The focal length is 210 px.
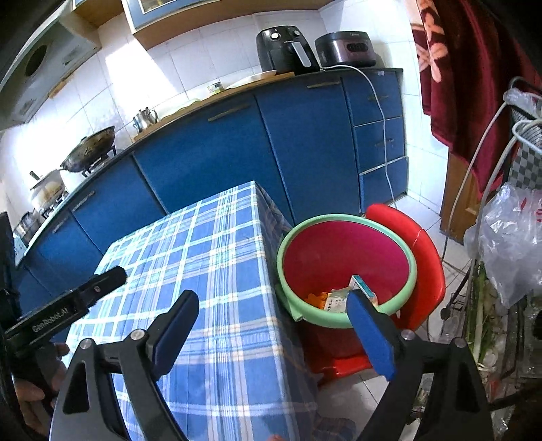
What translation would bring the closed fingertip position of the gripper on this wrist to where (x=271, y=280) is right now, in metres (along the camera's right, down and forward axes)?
(-0.001, 0.027, 0.157)

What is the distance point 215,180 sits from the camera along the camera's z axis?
725 mm

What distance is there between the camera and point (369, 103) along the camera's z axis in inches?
28.79

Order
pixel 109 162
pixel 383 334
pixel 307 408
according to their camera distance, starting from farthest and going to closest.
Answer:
pixel 109 162
pixel 307 408
pixel 383 334

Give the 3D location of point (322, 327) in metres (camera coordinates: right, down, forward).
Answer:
(0.092, 0.167, 0.340)

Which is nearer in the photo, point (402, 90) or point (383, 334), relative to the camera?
point (383, 334)

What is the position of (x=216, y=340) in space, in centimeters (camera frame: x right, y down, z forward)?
(-6.8, 13.0, 22.7)

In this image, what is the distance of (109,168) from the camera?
549 mm

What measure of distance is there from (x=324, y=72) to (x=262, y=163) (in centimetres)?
45.2

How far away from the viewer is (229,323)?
0.24m

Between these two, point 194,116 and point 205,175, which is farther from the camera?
point 205,175

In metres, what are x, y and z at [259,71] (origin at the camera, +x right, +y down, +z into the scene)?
(-0.070, -0.949, 0.929)

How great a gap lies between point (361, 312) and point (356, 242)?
375 mm

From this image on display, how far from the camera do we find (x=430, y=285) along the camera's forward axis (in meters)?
0.27

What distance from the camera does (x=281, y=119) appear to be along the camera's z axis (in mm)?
676

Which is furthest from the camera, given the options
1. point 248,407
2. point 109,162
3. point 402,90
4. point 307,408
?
point 402,90

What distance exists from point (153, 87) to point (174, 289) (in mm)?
1131

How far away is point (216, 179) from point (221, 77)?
0.71m

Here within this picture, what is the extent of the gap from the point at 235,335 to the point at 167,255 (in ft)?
0.86

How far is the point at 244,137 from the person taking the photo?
67.3 centimetres

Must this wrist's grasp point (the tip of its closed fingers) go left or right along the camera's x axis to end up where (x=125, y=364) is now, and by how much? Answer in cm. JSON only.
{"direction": "left", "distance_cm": 5.4}

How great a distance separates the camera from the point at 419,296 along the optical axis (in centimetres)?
29.4

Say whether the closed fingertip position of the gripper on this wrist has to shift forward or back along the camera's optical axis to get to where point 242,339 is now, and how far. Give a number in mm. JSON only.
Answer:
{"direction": "forward", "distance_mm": 91}

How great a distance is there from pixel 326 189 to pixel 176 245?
0.71 m

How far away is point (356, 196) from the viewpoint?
99.8 cm

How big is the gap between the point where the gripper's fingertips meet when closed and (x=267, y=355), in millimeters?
116

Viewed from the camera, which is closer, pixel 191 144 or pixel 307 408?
pixel 307 408
